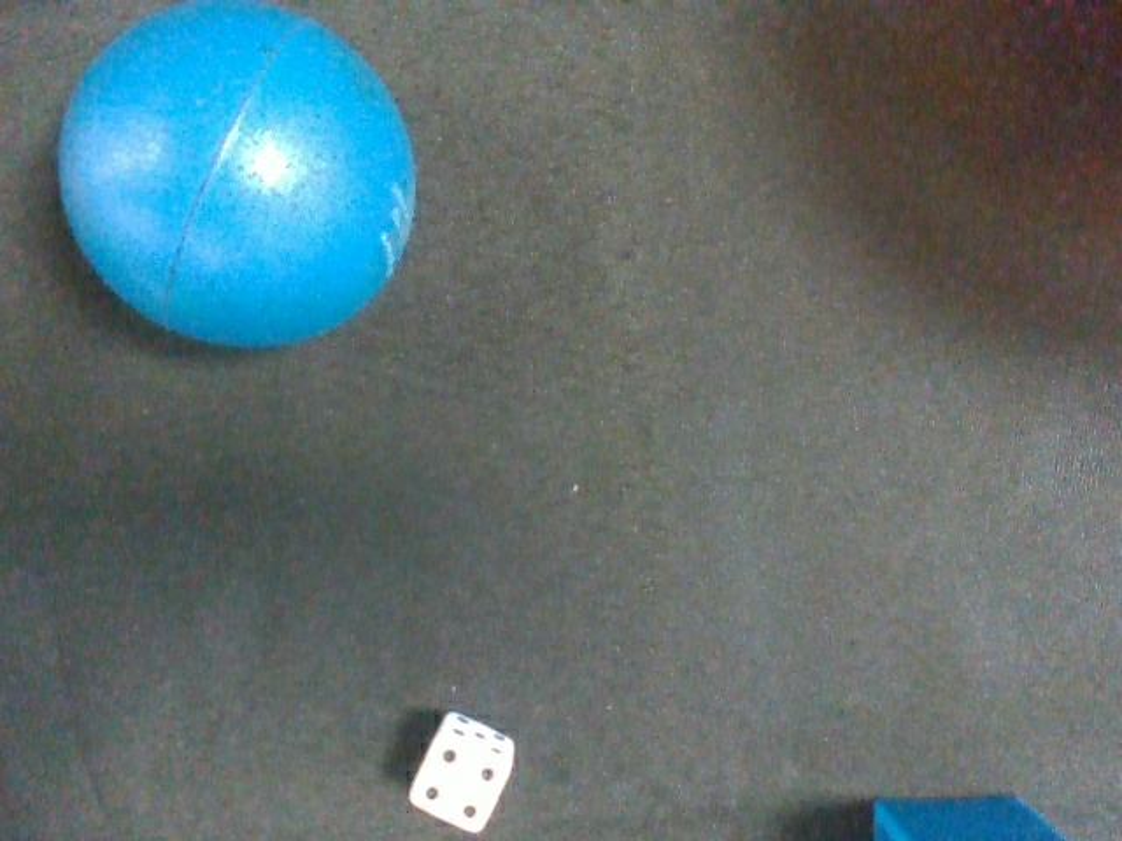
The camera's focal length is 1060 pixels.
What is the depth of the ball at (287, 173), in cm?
17.8
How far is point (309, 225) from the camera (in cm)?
18.0
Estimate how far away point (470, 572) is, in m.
0.232
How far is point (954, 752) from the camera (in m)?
0.231
